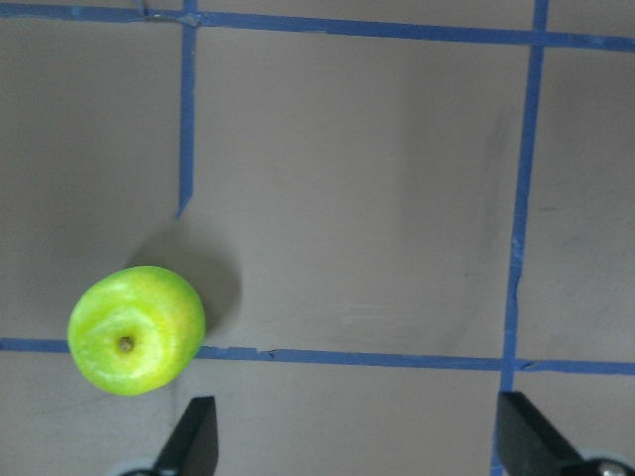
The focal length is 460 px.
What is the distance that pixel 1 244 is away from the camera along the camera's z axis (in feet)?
1.052

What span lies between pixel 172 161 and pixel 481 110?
213mm

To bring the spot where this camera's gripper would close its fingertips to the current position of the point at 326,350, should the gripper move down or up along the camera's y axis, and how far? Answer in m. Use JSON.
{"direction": "down", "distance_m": 0.024}

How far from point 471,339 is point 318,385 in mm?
116

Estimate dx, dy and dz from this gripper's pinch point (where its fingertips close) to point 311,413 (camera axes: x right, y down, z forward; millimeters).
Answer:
(-18, 71, 179)

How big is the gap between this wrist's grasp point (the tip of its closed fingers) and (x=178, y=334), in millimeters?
146

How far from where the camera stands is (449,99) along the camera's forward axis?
31.2 cm

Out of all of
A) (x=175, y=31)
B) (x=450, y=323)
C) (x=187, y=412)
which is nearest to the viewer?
(x=187, y=412)

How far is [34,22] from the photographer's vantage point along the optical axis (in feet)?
0.990

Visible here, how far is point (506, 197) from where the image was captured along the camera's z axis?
321 mm

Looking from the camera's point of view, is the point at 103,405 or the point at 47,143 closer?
the point at 47,143

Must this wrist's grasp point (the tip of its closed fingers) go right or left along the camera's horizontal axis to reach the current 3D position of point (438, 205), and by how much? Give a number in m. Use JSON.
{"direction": "right", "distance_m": 0.071}

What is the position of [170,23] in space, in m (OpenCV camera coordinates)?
(-0.098, -0.141, 0.303)

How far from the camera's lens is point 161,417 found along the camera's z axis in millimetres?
339

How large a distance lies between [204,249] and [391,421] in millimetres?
186

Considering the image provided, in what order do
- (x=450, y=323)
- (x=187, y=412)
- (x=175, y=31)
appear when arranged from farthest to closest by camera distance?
(x=450, y=323) → (x=175, y=31) → (x=187, y=412)

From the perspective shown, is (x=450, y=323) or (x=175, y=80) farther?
(x=450, y=323)

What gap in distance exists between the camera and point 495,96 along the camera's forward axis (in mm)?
312

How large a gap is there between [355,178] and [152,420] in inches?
9.07

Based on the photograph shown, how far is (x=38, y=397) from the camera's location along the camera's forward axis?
1.102ft

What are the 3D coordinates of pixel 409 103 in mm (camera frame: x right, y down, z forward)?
(60, -91, 312)

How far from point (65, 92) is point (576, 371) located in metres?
0.410

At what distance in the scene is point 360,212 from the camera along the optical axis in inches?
12.62

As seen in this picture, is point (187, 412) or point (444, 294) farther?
point (444, 294)

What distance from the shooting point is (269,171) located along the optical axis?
0.316 metres

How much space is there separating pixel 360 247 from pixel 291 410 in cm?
13.1

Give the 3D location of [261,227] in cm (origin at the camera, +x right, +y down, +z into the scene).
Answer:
(-4.0, -0.7, 32.1)
